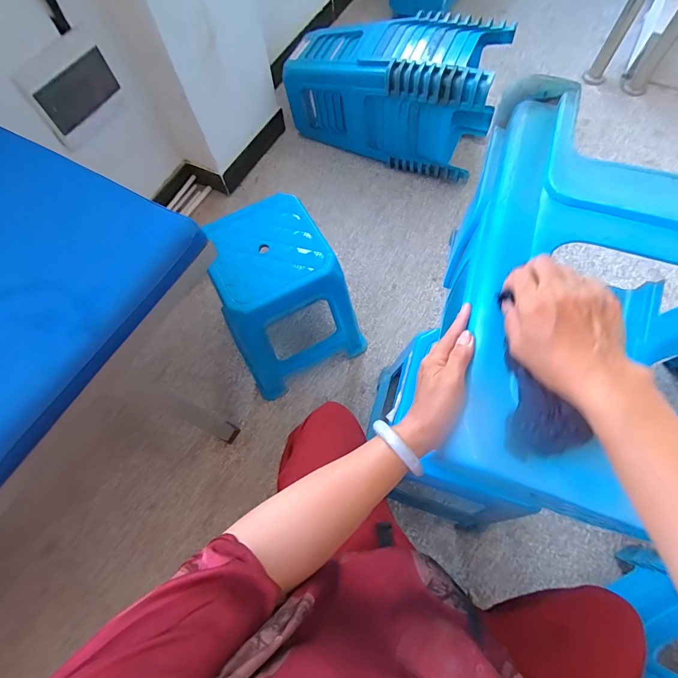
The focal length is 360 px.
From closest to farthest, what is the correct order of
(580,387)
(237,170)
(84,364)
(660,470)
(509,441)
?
(660,470) < (580,387) < (509,441) < (84,364) < (237,170)

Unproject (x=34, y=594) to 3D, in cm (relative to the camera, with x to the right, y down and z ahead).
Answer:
(-82.8, 69.4, 99.1)

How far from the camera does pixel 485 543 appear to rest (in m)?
0.98

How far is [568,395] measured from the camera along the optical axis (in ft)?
0.95

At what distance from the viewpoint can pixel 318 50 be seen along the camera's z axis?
4.908 feet

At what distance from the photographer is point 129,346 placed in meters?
1.21

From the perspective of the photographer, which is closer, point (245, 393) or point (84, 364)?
point (84, 364)

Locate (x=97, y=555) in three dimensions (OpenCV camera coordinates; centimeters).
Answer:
(-68.3, 61.4, 103.1)

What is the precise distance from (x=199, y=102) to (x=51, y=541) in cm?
145.6

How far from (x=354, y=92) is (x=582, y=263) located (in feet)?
3.49

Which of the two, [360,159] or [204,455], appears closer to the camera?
[204,455]

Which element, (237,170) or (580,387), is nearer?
(580,387)

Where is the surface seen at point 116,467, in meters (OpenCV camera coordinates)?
(-0.659, 0.382, 1.081)

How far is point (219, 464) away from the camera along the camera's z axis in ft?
3.59

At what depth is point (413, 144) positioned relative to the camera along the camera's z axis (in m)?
1.43

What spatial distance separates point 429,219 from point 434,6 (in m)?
1.42

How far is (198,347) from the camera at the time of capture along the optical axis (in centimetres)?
129.2

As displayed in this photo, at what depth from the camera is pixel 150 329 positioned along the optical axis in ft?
4.12

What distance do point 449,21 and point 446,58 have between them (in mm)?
234

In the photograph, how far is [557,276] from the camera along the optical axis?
1.077ft

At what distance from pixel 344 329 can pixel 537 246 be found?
682 millimetres

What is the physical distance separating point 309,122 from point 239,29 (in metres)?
0.41

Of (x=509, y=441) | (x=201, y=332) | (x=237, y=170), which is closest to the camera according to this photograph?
(x=509, y=441)
